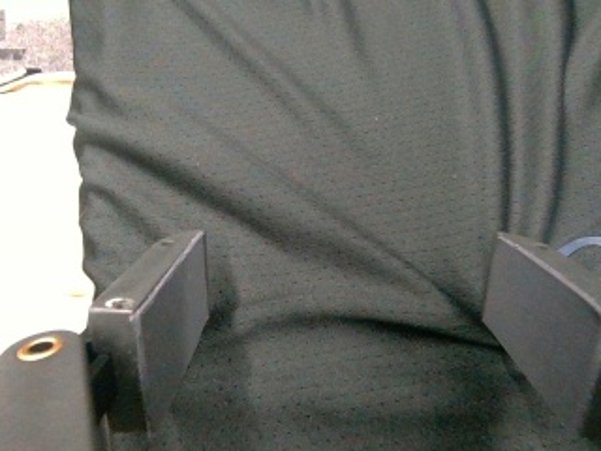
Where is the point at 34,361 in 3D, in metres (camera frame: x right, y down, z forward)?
(-0.038, 0.020, 0.059)

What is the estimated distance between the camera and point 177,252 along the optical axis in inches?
3.23

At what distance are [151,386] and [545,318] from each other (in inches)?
2.87

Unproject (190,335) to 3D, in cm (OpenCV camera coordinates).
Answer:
(-2.2, 2.2, 8.3)

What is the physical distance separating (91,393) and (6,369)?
1.4 centimetres

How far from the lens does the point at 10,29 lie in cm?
101.4

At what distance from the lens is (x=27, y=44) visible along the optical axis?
0.989m

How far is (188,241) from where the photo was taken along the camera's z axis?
8.7cm

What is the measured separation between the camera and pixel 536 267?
3.16 inches

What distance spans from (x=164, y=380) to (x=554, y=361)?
0.071 m

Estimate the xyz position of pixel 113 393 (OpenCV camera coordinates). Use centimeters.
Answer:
(-3.0, 2.7, 6.6)

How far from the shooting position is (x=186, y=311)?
81 millimetres

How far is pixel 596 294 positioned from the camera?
2.70 inches

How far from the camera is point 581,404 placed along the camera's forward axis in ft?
0.223

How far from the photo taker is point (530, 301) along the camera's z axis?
8.2cm
